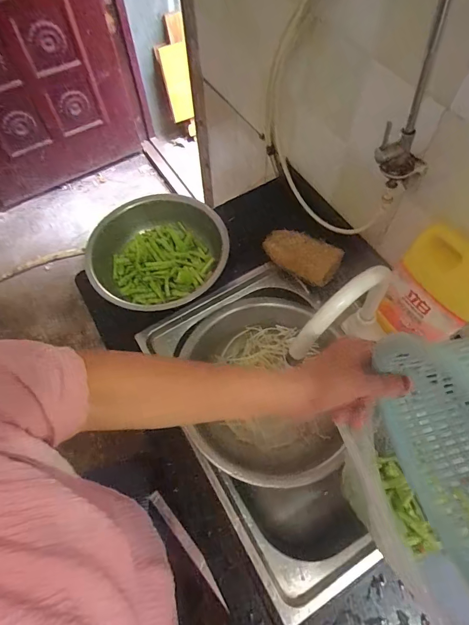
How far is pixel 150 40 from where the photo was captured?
5.798ft

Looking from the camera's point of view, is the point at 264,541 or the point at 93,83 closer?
the point at 264,541

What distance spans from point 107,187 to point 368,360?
1.721m

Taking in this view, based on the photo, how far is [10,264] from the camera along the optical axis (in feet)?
5.200

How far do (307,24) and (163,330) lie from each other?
0.609 meters

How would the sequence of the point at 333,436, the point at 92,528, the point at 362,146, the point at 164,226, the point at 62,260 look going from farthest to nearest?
the point at 62,260, the point at 362,146, the point at 164,226, the point at 333,436, the point at 92,528

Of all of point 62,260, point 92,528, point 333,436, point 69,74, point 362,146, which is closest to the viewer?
point 92,528

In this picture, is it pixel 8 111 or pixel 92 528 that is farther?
pixel 8 111

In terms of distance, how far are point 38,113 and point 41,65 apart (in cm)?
29.9

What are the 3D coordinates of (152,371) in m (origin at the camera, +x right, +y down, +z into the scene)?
(-0.080, 0.058, 0.364)

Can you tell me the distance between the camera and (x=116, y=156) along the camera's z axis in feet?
5.894

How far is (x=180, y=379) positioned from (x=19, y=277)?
1.517 meters

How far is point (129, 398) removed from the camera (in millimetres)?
369

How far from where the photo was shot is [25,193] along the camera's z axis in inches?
64.50

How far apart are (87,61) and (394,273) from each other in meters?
1.176

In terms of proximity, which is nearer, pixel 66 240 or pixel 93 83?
pixel 93 83

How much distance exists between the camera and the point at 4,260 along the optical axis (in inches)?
62.61

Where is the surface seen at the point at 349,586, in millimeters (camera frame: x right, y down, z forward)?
(162, 386, 524)

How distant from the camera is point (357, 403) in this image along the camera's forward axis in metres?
0.373

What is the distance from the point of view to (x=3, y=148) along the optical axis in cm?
141.4

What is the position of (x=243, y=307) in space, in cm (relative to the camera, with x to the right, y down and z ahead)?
(1.8, -0.9, 72.9)

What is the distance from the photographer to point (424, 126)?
0.538 meters

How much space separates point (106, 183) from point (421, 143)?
1.567 metres
